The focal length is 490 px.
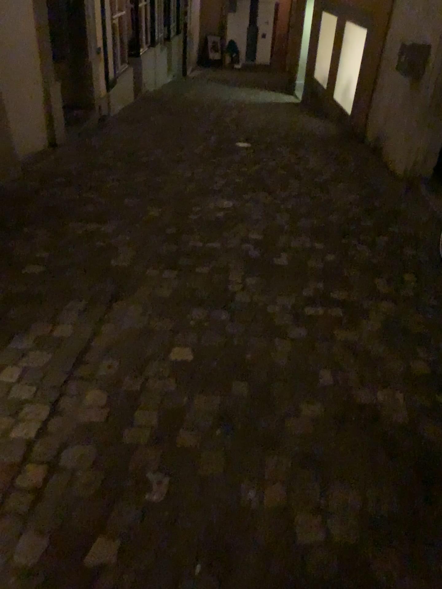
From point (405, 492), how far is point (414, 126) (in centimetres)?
386

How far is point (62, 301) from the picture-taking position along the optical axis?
7.75ft

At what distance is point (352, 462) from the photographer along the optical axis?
5.12 ft

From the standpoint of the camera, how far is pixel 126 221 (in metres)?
3.35

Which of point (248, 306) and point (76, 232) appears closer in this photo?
point (248, 306)

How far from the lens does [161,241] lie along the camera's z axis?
10.1 ft

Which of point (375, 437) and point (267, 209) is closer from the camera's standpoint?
point (375, 437)

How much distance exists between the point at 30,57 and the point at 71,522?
402 cm

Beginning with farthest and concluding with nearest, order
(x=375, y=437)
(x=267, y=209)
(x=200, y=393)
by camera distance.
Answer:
(x=267, y=209), (x=200, y=393), (x=375, y=437)

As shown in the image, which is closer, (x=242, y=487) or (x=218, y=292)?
(x=242, y=487)

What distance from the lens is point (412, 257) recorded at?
3.08m

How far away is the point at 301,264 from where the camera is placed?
2.91m

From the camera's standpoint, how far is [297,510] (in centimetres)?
139

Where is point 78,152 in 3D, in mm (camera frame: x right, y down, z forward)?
(-1390, -1337, 4816)

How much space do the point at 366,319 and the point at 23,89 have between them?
10.9ft

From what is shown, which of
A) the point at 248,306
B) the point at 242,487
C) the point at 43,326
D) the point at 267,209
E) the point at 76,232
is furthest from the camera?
the point at 267,209

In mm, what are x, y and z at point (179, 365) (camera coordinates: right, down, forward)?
(-163, 312, 1973)

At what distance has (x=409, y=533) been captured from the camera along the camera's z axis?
1358mm

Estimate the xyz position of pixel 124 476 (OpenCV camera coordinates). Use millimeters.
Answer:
(-290, 569, 1485)

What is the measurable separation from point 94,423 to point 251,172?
3.43 m

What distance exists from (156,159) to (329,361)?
3405 mm

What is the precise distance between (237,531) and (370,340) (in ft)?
3.77

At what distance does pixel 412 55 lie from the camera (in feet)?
14.5
